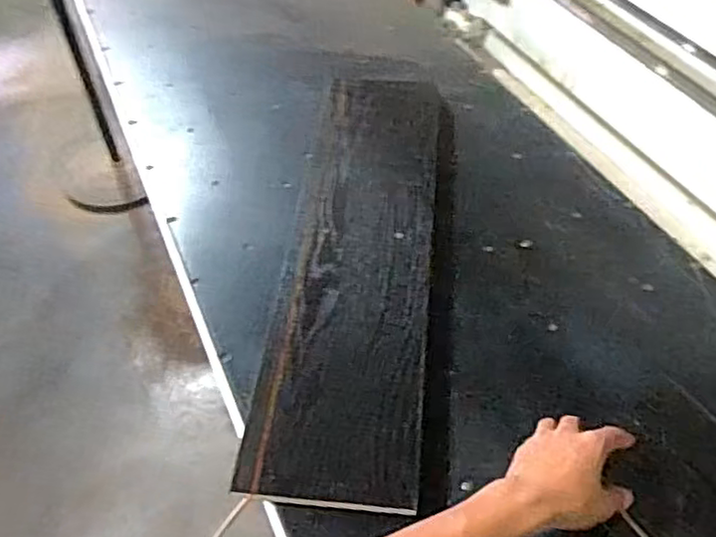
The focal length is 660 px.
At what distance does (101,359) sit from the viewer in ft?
6.009

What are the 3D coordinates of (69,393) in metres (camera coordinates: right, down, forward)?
(-0.783, 0.338, 1.777)

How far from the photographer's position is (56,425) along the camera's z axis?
1731 mm

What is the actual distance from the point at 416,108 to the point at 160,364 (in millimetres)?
1137

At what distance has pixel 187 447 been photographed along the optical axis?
153.8cm

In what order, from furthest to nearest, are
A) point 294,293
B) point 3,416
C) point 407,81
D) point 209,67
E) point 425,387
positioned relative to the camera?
point 3,416 > point 209,67 > point 407,81 > point 294,293 > point 425,387

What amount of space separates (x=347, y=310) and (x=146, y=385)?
116.2cm

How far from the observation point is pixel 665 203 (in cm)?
123.2

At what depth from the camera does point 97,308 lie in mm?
1903

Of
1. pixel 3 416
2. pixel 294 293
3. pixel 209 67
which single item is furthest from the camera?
pixel 3 416

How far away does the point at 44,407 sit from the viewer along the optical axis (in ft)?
5.773

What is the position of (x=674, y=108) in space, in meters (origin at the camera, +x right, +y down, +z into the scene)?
(0.557, -0.281, 1.153)

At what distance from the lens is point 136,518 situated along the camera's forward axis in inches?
57.64

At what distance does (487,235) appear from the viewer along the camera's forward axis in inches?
32.95

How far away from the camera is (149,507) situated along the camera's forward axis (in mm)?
1475

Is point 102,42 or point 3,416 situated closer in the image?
point 102,42

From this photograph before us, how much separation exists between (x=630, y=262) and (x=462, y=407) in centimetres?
30.3

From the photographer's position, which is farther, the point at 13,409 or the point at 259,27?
the point at 13,409

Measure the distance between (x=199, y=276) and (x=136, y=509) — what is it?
34.82 inches

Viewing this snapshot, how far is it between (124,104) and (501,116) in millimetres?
613

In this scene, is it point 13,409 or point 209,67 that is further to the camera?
point 13,409

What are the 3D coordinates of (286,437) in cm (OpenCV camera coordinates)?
(-6.9, 16.3, 63.4)

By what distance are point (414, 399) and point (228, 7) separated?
945 mm
